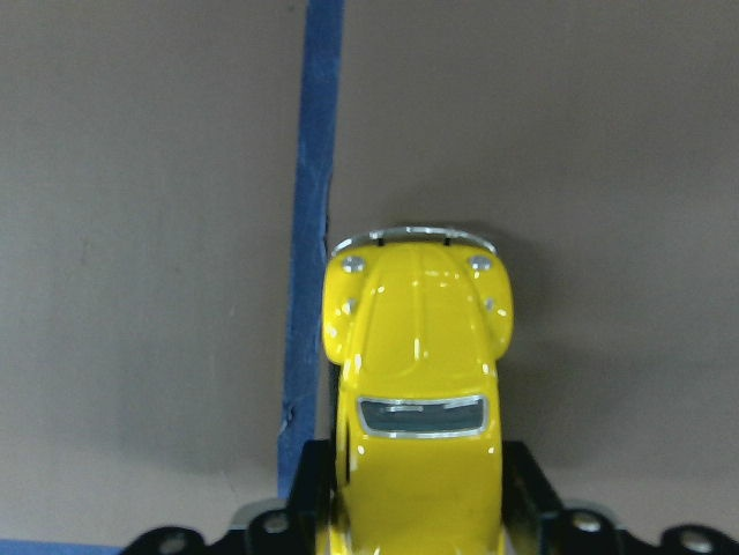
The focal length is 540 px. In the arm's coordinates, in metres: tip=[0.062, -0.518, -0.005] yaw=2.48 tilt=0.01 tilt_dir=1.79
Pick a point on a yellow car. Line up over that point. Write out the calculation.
Yellow car: at (419, 305)
Spot straight below the gripper: (414, 471)
Gap right in the picture ~ 0.000 m
Gap up in the picture ~ 0.054 m
Picture right, in the arm's axes = (cos(yaw), sin(yaw)) = (cos(2.48), sin(2.48)) = (-0.789, 0.614)
Picture up, in the arm's axes = (-sin(yaw), cos(yaw)) = (-0.614, -0.789)
Move = gap right * picture right + gap up * picture up = 0.000 * (-0.789, 0.614) + 0.054 * (-0.614, -0.789) = (-0.033, -0.043) m
New position = tip + move = (0.062, -0.518) + (-0.033, -0.043) = (0.029, -0.561) m
Distance to move = sqrt((-0.033)**2 + (-0.043)**2) = 0.054 m
Lined up to begin with (within 0.02 m)? 0.054 >= 0.02, so no
